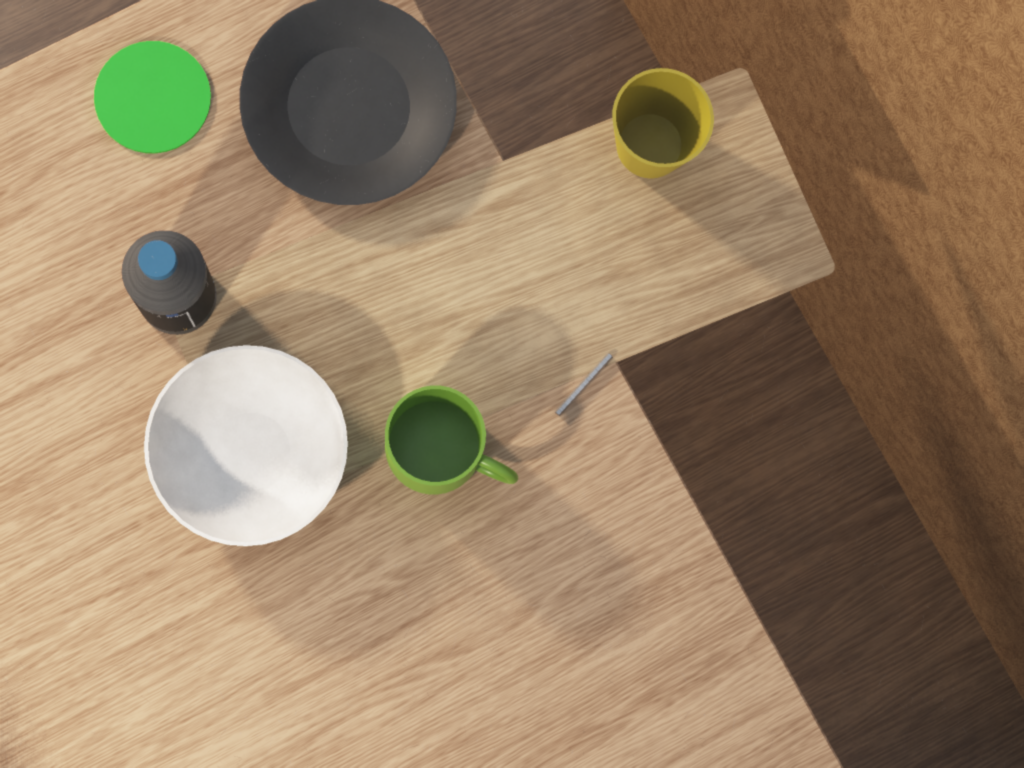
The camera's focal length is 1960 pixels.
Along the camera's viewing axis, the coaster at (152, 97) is 5.7 feet out.
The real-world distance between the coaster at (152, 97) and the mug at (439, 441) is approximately 1.3 feet.
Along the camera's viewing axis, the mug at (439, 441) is 5.6 feet out.
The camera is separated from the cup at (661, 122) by 5.8 feet.
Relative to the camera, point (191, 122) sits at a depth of 5.7 feet.
